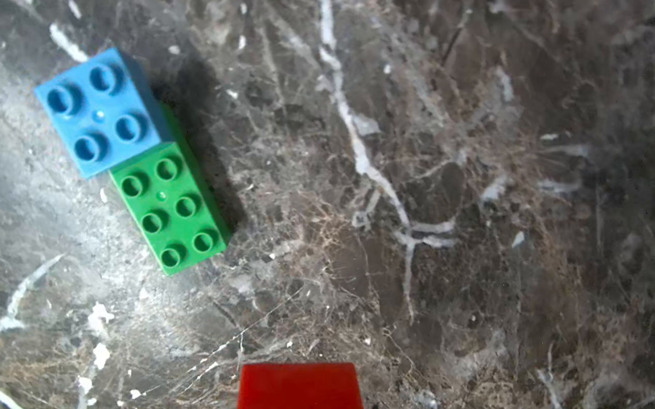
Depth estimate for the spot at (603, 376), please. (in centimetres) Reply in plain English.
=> The range from the camera to the spot at (603, 376) is 22.9 cm.
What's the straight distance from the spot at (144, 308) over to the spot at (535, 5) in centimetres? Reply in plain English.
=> The spot at (144, 308) and the spot at (535, 5) sit about 23.3 cm from each other.
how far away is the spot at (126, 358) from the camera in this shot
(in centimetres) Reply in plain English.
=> The camera sees the spot at (126, 358) at a depth of 17.4 cm.
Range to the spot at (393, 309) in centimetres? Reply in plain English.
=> From where the picture was taken, the spot at (393, 309) is about 19.5 cm away.
